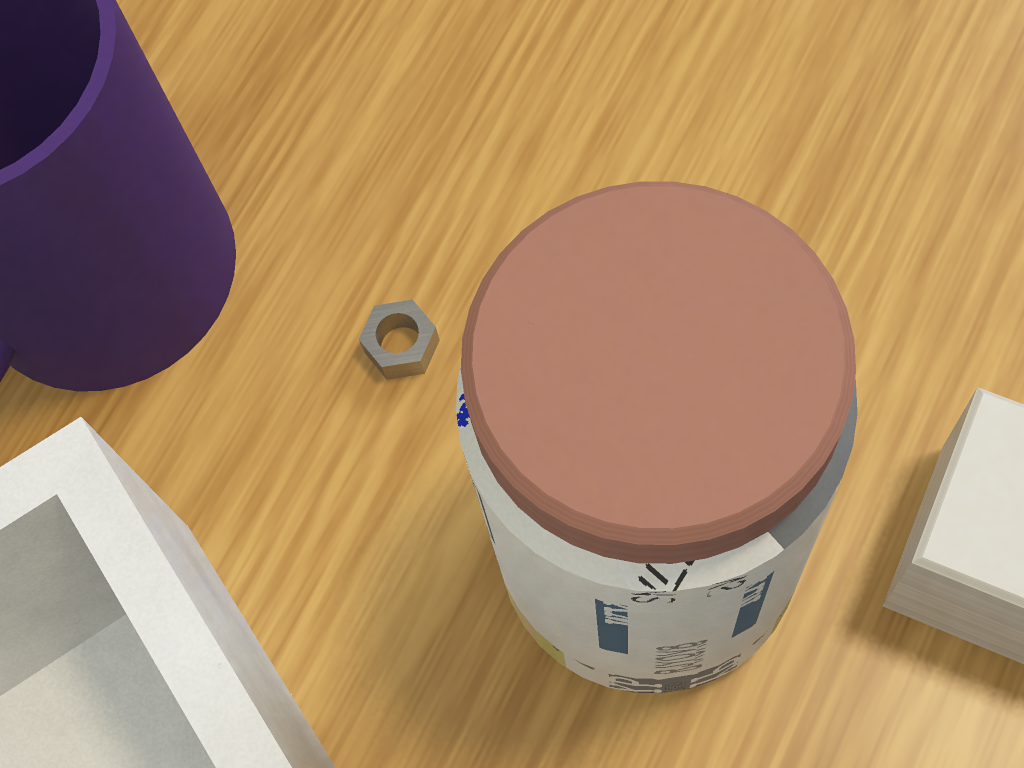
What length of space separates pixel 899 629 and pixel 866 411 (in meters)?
0.051

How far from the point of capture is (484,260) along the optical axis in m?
0.376

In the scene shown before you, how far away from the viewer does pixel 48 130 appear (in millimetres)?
376

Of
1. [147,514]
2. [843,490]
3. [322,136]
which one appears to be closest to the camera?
[147,514]

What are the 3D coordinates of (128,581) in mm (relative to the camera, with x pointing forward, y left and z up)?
(274, 69, -35)

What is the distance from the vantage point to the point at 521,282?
0.242m

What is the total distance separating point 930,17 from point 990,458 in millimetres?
139

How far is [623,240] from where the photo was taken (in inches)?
9.58

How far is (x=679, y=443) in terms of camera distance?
23.0cm

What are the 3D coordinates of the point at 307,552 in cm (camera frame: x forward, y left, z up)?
(35.2, 4.7, -3.9)

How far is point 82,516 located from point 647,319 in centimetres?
11.3

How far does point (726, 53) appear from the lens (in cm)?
39.2

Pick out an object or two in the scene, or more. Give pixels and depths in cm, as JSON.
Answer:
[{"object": "nut", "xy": [391, 321], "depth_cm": 36.6}]

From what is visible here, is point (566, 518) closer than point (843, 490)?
Yes

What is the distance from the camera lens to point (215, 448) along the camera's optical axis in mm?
363

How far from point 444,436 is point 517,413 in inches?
5.00

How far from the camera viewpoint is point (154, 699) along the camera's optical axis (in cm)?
33.9

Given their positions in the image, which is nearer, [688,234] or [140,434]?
[688,234]
